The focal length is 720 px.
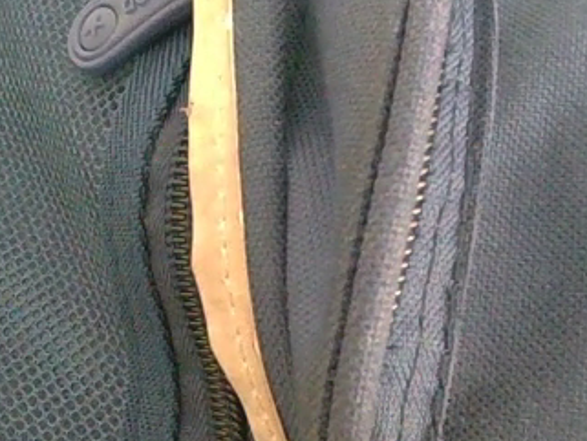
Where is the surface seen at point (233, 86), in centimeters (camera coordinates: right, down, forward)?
(-0.8, -1.9, 10.2)

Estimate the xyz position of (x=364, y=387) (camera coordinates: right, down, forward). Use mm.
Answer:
(8, 18, 77)

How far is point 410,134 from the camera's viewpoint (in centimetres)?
8.1

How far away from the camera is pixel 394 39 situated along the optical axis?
8.5 centimetres

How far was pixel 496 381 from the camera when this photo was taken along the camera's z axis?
0.106 meters

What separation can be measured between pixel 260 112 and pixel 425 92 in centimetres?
2.8

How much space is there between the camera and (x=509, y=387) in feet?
0.348

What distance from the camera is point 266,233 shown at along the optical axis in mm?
101

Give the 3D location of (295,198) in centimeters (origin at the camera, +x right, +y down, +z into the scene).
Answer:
(0.0, -0.3, 10.1)

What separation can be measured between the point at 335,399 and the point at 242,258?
3.0 centimetres

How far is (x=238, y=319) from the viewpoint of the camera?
0.101 meters

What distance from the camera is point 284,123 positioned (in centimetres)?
10.4

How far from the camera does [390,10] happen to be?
0.086 meters

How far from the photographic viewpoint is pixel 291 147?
103 mm
